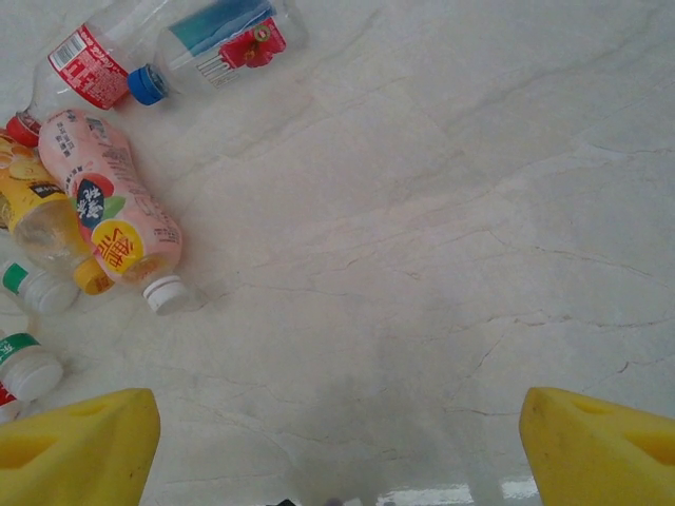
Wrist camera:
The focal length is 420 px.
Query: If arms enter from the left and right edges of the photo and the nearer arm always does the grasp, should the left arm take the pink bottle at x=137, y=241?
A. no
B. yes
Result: B
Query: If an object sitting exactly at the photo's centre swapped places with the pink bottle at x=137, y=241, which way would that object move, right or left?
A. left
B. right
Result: A
